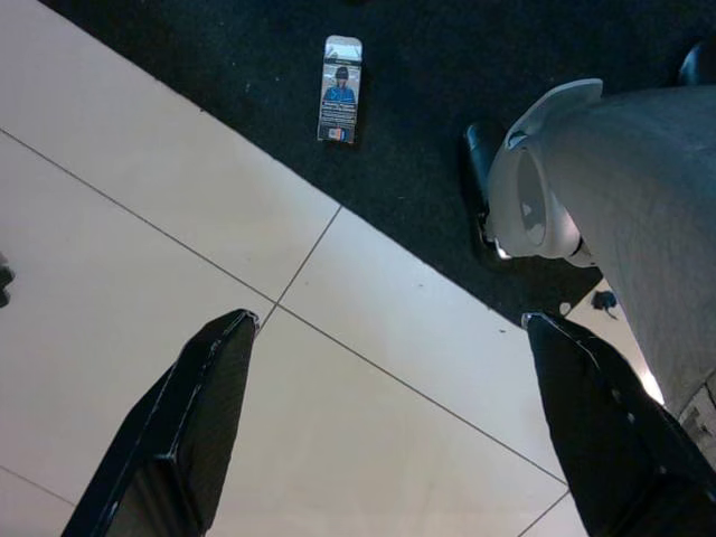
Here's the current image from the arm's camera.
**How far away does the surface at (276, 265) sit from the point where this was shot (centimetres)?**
The camera is 67.4cm from the surface at (276, 265).

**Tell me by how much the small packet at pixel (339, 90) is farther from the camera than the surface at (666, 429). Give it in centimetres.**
49.2cm.

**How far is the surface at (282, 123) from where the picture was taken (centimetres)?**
Close to 60.1cm.

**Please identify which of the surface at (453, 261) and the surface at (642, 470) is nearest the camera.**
It looks like the surface at (642, 470) is nearer.

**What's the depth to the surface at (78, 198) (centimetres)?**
66.8cm from the camera.

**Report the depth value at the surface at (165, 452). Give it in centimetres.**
Roughly 6.6cm.

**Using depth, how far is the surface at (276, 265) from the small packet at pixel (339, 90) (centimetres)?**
Roughly 26.6cm.

